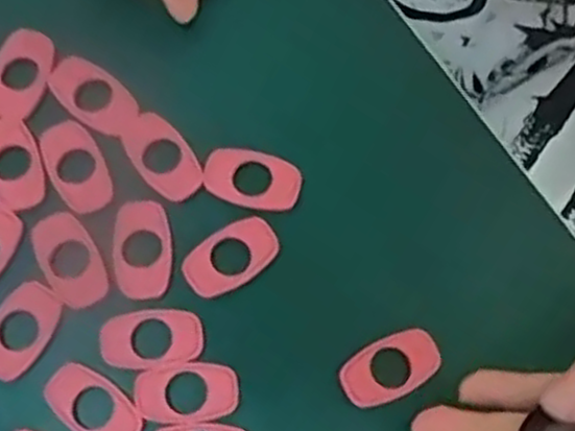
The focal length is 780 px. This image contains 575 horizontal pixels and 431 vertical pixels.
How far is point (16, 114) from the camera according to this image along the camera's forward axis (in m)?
0.272

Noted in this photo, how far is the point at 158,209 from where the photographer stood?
263 millimetres

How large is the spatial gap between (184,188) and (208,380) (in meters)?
0.066

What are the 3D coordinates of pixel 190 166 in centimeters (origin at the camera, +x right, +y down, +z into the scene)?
(-3.3, -1.6, 26.7)

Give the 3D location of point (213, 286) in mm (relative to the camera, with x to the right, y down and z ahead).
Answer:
(-24, 24, 255)

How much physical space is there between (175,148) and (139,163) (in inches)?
0.53

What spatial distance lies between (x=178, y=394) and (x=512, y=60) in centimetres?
25.4

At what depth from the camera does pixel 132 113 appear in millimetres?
273

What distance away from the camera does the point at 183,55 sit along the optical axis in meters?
0.298

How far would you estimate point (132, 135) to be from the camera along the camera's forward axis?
10.66 inches

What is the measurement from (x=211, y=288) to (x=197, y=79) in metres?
0.085

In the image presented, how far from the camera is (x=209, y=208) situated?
264mm

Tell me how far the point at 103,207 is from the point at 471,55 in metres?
0.227

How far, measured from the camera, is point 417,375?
0.249 metres

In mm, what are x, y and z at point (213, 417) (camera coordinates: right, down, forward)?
(-24, 64, 242)

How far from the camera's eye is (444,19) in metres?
0.403

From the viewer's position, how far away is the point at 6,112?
0.272m
